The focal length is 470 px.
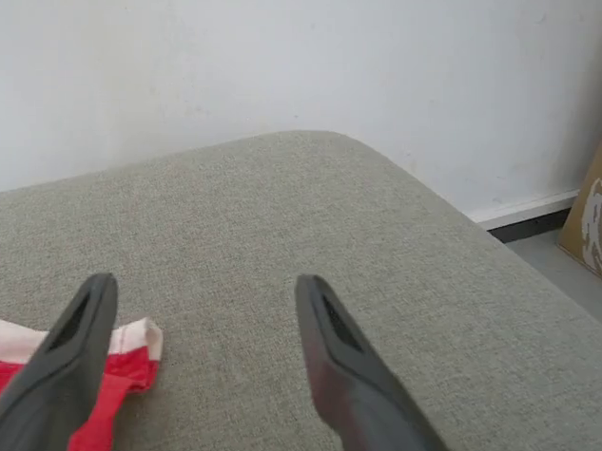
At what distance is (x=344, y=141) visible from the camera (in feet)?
1.484

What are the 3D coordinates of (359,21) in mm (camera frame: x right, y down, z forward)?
(63, -229, 547)

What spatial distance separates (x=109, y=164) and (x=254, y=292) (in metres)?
0.338

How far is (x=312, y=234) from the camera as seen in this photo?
0.312m

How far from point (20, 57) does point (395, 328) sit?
418 millimetres

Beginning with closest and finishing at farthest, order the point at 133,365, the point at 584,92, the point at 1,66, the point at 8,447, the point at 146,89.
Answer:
the point at 8,447
the point at 133,365
the point at 1,66
the point at 146,89
the point at 584,92

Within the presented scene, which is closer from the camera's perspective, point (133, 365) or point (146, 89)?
point (133, 365)

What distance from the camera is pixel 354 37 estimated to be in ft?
1.820

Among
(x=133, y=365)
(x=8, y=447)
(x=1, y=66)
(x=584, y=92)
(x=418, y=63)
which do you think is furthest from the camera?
(x=584, y=92)

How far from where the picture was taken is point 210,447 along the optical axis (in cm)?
18.5

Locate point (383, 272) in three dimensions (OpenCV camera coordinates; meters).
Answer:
(0.046, 0.027, 0.286)

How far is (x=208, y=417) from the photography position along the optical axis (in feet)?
0.639

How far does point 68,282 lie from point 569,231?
812 millimetres

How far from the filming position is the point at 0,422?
6.0 cm

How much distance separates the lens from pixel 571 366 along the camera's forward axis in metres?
0.245

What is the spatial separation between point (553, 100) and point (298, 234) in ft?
1.923

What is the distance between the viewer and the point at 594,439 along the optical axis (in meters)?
0.213

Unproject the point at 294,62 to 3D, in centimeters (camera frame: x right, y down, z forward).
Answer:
(-1.0, -18.5, 54.1)

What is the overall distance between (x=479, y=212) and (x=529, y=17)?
29.5cm

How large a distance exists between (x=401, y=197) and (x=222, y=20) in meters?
0.270

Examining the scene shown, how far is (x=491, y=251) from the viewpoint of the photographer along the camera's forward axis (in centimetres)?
31.8

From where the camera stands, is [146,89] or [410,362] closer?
[410,362]
